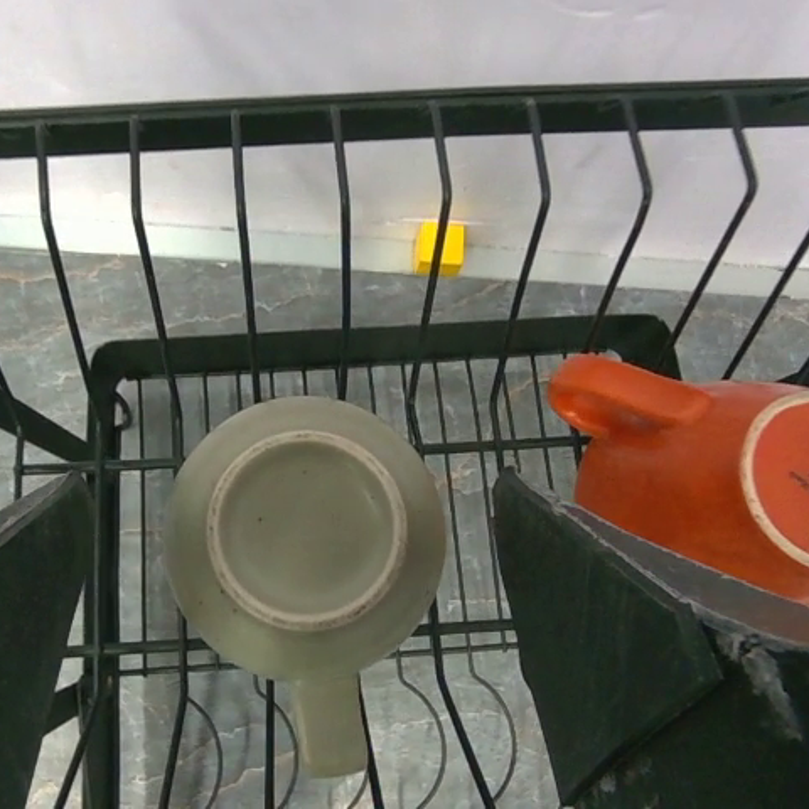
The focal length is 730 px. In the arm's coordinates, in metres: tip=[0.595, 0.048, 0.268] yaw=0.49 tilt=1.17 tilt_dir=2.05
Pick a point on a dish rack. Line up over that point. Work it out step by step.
Dish rack: pixel (447, 378)
Going straight down, the gripper lands at: (290, 488)
Offset right in the picture ≈ 0.090 m
Offset up in the picture ≈ 0.107 m
Picture right, in the arm's axes = (cos(yaw), sin(yaw)) = (cos(0.49), sin(0.49)) = (0.882, 0.471)
Picture up, in the arm's axes = (-sin(yaw), cos(yaw)) = (-0.471, 0.882)
Move = offset right × picture right + offset up × picture up = 0.090 × (0.882, 0.471) + 0.107 × (-0.471, 0.882) = (0.029, 0.137) m
Goal = tip + move = (0.595, 0.048) + (0.029, 0.137) = (0.624, 0.185) m
Distance to move = √(0.029² + 0.137²) = 0.140 m
Lined up already (within 0.02 m)? 0.140 ≥ 0.02, so no
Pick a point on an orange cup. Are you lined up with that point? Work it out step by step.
Orange cup: pixel (755, 472)
Going straight down, the gripper lands at: (290, 488)
Offset right in the picture ≈ 0.096 m
Offset up in the picture ≈ 0.003 m
Picture right, in the arm's axes = (cos(yaw), sin(yaw)) = (cos(0.49), sin(0.49)) = (0.882, 0.471)
Picture up, in the arm's axes = (-sin(yaw), cos(yaw)) = (-0.471, 0.882)
Move = offset right × picture right + offset up × picture up = 0.096 × (0.882, 0.471) + 0.003 × (-0.471, 0.882) = (0.083, 0.048) m
Goal = tip + move = (0.595, 0.048) + (0.083, 0.048) = (0.678, 0.096) m
Distance to move = √(0.083² + 0.048²) = 0.096 m
Lined up (within 0.02 m)? 0.096 ≥ 0.02, so no
